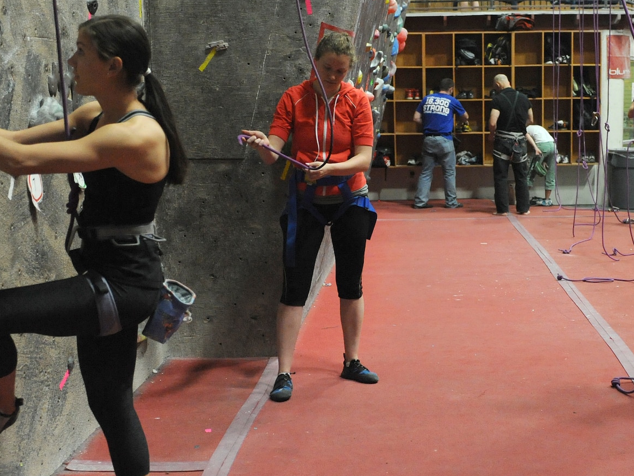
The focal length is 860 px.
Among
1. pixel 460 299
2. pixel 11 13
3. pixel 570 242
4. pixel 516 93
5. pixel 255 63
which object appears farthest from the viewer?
pixel 516 93

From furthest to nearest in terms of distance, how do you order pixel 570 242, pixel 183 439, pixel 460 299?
1. pixel 570 242
2. pixel 460 299
3. pixel 183 439

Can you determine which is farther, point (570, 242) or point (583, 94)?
point (583, 94)

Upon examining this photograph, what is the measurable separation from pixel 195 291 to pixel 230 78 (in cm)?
103

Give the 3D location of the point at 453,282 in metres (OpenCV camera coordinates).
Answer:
(0.98, 0.32, 6.07)

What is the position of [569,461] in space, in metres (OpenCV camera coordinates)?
(0.87, 0.77, 2.88)

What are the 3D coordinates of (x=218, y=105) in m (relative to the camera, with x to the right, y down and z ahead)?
(-0.45, -0.61, 4.05)

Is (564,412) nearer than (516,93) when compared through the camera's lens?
Yes

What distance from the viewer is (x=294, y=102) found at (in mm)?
3689

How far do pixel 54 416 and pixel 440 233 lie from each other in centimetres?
611

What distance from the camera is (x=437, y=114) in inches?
413

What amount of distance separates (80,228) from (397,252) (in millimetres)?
5441

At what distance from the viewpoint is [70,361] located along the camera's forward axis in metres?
3.08

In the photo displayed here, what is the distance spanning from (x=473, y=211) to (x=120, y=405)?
8.65m

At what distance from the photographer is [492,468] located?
2854mm

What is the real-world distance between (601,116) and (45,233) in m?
9.65

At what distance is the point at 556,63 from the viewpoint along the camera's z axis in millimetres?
9958

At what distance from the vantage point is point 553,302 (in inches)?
211

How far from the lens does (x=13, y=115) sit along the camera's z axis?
102 inches

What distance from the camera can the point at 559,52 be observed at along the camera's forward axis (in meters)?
11.0

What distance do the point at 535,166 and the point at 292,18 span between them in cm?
710

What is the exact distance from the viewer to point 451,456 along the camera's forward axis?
2.97 m
